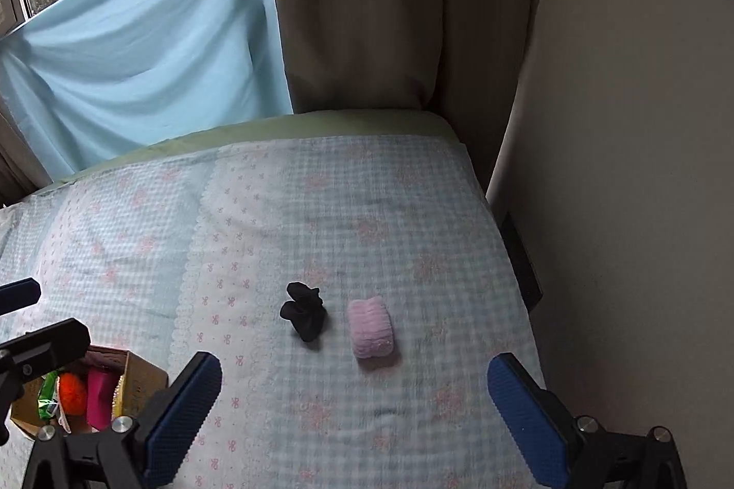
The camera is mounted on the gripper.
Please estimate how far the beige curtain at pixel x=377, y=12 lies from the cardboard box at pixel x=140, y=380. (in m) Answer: 0.770 meters
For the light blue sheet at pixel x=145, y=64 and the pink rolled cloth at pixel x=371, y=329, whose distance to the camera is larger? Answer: the light blue sheet
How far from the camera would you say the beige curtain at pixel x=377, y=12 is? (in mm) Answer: 494 millimeters
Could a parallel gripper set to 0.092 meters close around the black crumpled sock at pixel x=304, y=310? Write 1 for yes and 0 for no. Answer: 1
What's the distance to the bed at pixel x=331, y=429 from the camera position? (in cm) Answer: 35.8 centimeters
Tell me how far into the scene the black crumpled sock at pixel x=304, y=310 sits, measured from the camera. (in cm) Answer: 41.4 centimeters
